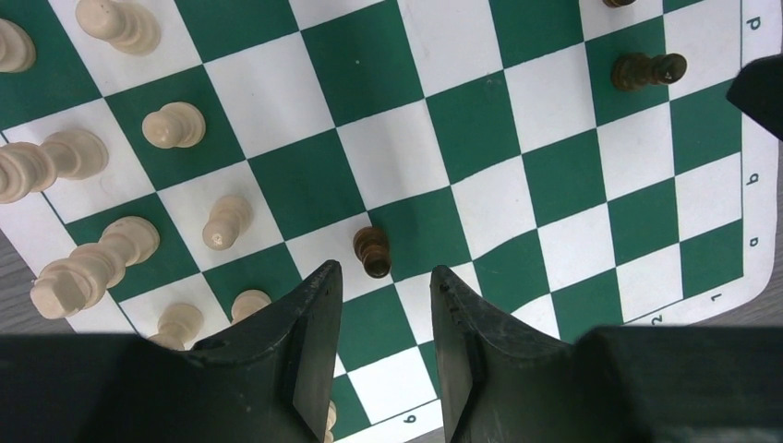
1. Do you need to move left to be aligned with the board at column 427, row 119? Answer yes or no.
No
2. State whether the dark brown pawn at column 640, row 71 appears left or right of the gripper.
right
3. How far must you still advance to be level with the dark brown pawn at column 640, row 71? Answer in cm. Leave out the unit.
6.7
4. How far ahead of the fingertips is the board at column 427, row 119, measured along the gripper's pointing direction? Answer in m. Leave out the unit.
0.055
